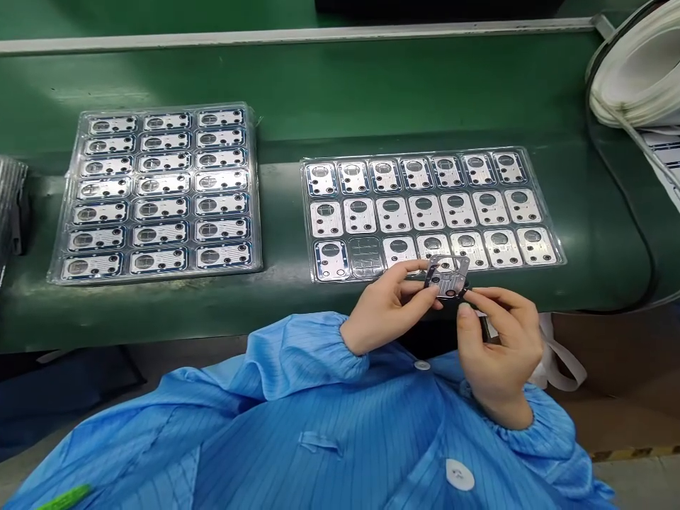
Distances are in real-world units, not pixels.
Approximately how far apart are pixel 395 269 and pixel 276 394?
0.603 ft

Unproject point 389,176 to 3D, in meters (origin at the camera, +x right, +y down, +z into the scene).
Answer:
(0.069, -0.143, 0.311)

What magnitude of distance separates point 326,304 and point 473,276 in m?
0.188

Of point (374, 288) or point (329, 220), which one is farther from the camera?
point (329, 220)

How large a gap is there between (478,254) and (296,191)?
0.862 feet

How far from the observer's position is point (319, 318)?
0.240 m

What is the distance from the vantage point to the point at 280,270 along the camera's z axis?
28.8 cm

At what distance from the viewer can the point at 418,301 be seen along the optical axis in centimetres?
21.4

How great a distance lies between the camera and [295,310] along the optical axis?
10.69 inches

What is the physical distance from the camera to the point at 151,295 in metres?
0.280

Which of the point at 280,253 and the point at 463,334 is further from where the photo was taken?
the point at 280,253

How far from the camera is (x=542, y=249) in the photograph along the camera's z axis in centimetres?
28.3

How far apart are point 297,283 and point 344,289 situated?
59 mm

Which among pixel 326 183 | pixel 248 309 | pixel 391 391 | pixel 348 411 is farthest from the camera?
pixel 326 183

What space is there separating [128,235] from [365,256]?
291mm

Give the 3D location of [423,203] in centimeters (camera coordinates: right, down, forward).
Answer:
(11.3, -9.3, 30.2)

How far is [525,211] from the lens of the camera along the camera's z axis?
0.976ft

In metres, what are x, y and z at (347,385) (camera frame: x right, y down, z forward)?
(0.008, 0.173, 0.223)

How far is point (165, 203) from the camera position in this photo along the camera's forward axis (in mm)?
294

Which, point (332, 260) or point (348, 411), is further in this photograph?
point (332, 260)

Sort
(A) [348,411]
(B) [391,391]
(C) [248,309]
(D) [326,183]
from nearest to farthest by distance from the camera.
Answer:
1. (A) [348,411]
2. (B) [391,391]
3. (C) [248,309]
4. (D) [326,183]

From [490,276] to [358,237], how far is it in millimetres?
177

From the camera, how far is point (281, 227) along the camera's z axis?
0.304m
